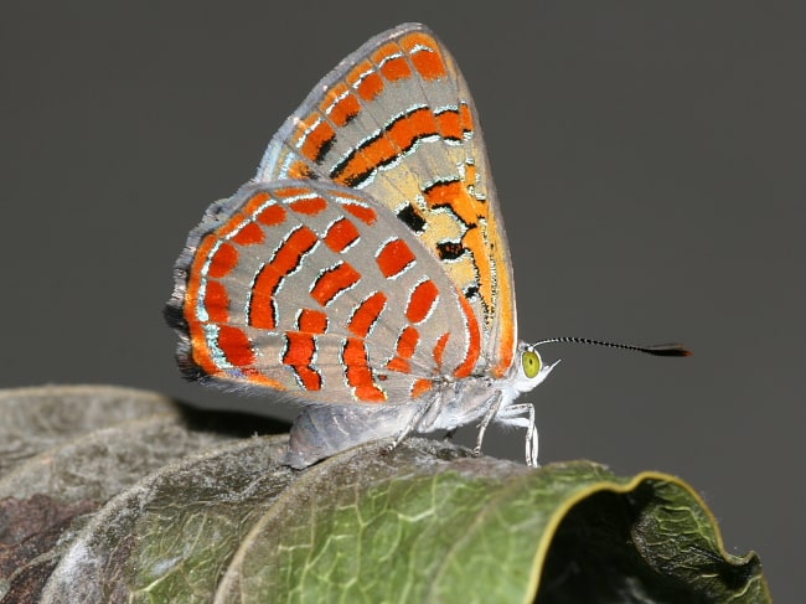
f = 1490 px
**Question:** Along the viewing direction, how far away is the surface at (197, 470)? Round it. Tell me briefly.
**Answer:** It's roughly 6 cm from the lens.

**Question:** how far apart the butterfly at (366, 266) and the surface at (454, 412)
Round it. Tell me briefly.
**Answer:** Just about 1 cm.

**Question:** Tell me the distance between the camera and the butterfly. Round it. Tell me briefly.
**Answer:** Close to 7 cm.

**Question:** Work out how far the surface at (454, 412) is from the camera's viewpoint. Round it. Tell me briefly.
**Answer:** I'd estimate 7 cm.

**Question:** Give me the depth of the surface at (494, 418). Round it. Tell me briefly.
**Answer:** Roughly 7 cm.

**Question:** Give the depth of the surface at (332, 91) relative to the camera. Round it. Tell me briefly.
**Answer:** 7 cm from the camera.

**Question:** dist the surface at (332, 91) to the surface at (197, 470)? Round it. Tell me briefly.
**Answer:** 2 cm

